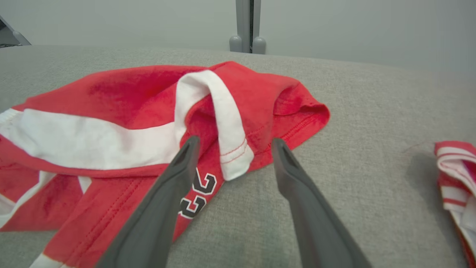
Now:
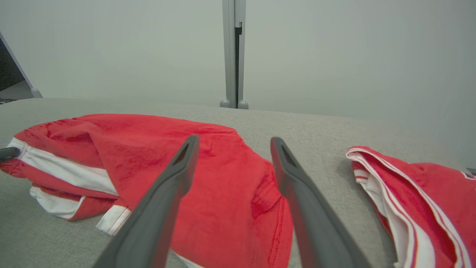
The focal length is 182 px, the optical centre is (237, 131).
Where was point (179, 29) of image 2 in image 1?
out of view
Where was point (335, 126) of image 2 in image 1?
[400, 88]
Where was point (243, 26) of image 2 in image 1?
out of view
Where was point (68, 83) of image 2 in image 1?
[49, 22]
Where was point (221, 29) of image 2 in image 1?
out of view
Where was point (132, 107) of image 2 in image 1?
[107, 57]
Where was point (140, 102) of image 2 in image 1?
[119, 48]
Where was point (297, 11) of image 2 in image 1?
out of view
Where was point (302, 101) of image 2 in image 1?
[339, 37]
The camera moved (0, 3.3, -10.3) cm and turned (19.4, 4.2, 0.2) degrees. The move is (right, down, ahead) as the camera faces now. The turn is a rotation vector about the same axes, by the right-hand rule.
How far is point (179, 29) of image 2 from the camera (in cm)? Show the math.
In image 1: out of view, so can't triangulate
Estimated depth ≈ 57.2 cm
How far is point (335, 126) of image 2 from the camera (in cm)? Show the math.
In image 1: (400, 88)
Lens distortion: too large to triangulate
Estimated depth ≈ 33.8 cm
